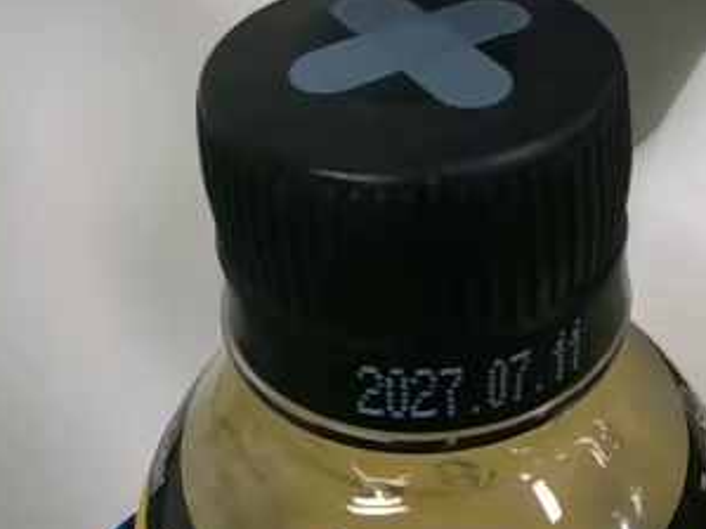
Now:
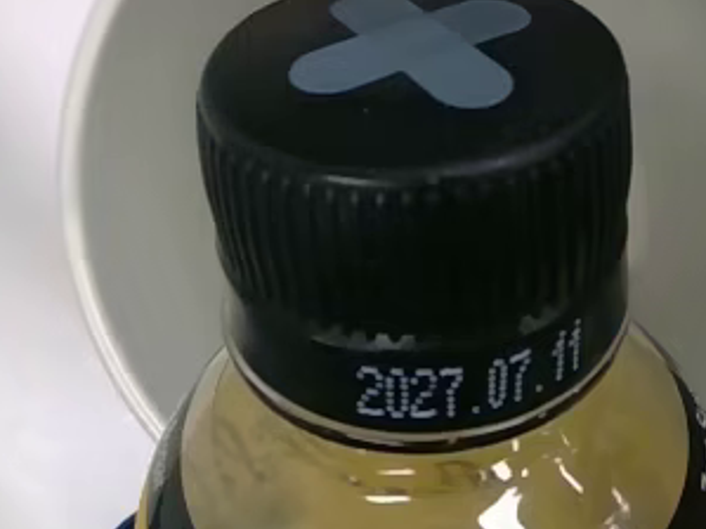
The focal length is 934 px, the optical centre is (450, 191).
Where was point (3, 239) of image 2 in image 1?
[126, 24]
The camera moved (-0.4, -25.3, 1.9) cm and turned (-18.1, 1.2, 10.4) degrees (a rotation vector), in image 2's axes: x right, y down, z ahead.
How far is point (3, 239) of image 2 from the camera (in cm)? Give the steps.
In image 1: (126, 24)
Lens distortion: small
Without the rotation = (126, 24) rotated by (18.1, -1.2, -10.4) degrees = (12, -237)
Shift in y = -237 - 239 = -476 px
Pixels from centre = -237 - 191 = -428 px
Depth = (focal length * move down - pixels from centre * move ahead) / shift = (934 * (-25.3) - (-428) * 1.9) / (-476) = (-23630.2 - (-813.2)) / (-476) = -22817 / (-476) = 47.9 cm
